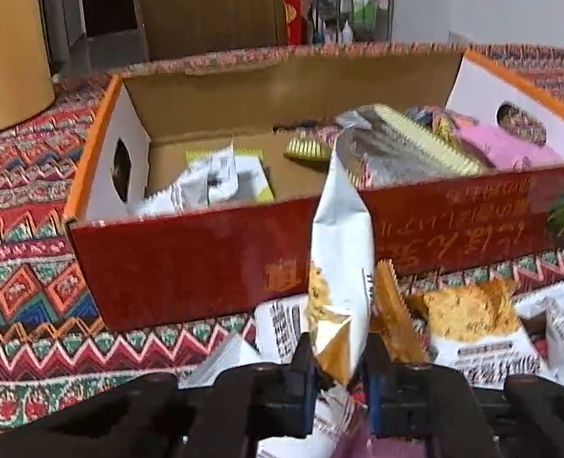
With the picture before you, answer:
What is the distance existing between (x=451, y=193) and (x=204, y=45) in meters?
1.018

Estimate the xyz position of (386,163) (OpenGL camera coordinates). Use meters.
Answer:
(0.060, 0.038, -0.278)

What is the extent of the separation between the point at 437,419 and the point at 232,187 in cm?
21.0

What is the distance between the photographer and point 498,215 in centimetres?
24.7

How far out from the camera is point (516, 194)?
240mm

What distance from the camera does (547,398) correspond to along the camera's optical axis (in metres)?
0.078

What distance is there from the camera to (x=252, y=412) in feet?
0.278

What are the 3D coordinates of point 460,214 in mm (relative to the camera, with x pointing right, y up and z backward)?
(92, 8, -240)

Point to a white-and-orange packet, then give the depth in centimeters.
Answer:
(340, 259), 12.3 centimeters

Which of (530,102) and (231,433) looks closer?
(231,433)

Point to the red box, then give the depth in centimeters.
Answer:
(193, 259), 22.4 centimeters

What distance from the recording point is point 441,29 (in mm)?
1593

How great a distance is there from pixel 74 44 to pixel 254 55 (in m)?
4.172

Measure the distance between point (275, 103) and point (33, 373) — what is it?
301mm

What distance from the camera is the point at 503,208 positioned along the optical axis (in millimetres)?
244

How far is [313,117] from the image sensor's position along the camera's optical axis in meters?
0.438

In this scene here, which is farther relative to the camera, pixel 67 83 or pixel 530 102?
pixel 67 83

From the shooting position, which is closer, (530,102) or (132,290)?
(132,290)

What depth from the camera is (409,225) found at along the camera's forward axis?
23.6 cm
